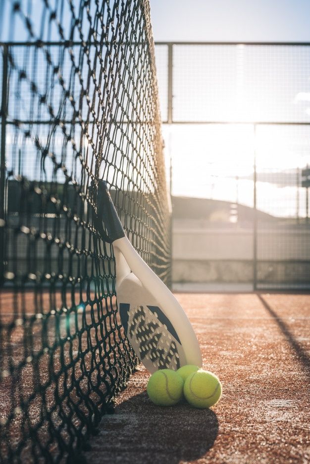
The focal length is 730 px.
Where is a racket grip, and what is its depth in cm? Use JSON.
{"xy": [108, 213], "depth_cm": 131.3}
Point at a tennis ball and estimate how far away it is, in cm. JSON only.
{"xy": [202, 389], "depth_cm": 124.4}
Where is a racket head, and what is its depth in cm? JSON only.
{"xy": [148, 327], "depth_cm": 134.8}
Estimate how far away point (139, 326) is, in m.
1.35
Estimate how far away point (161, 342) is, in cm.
135.2
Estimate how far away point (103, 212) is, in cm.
131.4
